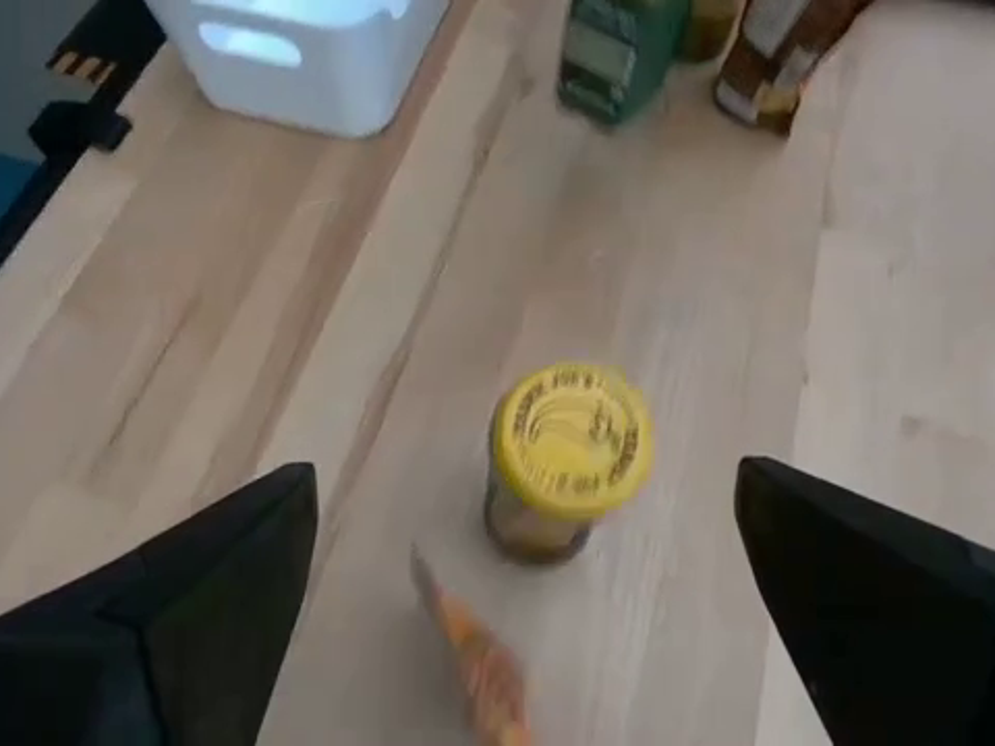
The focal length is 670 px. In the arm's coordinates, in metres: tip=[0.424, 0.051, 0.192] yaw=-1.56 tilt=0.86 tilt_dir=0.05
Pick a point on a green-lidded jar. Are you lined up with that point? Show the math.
Green-lidded jar: pixel (595, 54)
Going straight down, the gripper lands at: (503, 641)
Error right in the picture ~ 0.045 m
Error up in the picture ~ 0.233 m
Picture right, in the arm's axes = (cos(yaw), sin(yaw)) = (cos(-1.56), sin(-1.56)) = (0.011, -1.000)
Picture up, in the arm's axes = (-sin(yaw), cos(yaw)) = (1.000, 0.011)
Move = error right * picture right + error up * picture up = 0.045 * (0.011, -1.000) + 0.233 * (1.000, 0.011) = (0.233, -0.042) m
New position = tip + move = (0.424, 0.051) + (0.233, -0.042) = (0.657, 0.009) m
Length of the move = sqrt(0.233**2 + (-0.042)**2) = 0.237 m
Lined up (within 0.02 m)? 0.237 >= 0.02, so no
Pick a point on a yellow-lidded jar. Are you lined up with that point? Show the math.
Yellow-lidded jar: pixel (569, 438)
Going straight down, the gripper lands at: (503, 641)
Error right in the picture ~ 0.018 m
Error up in the picture ~ 0.045 m
Picture right, in the arm's axes = (cos(yaw), sin(yaw)) = (cos(-1.56), sin(-1.56)) = (0.011, -1.000)
Picture up, in the arm's axes = (-sin(yaw), cos(yaw)) = (1.000, 0.011)
Move = error right * picture right + error up * picture up = 0.018 * (0.011, -1.000) + 0.045 * (1.000, 0.011) = (0.045, -0.018) m
New position = tip + move = (0.424, 0.051) + (0.045, -0.018) = (0.469, 0.033) m
Length of the move = sqrt(0.045**2 + (-0.018)**2) = 0.048 m
Lined up (within 0.02 m)? 0.048 >= 0.02, so no
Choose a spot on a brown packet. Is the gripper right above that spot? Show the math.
Brown packet: pixel (790, 30)
Going straight down, the gripper lands at: (503, 641)
Error right in the picture ~ 0.151 m
Error up in the picture ~ 0.282 m
Picture right, in the arm's axes = (cos(yaw), sin(yaw)) = (cos(-1.56), sin(-1.56)) = (0.011, -1.000)
Picture up, in the arm's axes = (-sin(yaw), cos(yaw)) = (1.000, 0.011)
Move = error right * picture right + error up * picture up = 0.151 * (0.011, -1.000) + 0.282 * (1.000, 0.011) = (0.284, -0.148) m
New position = tip + move = (0.424, 0.051) + (0.284, -0.148) = (0.708, -0.097) m
Length of the move = sqrt(0.284**2 + (-0.148)**2) = 0.320 m
Lined up (within 0.02 m)? 0.320 >= 0.02, so no
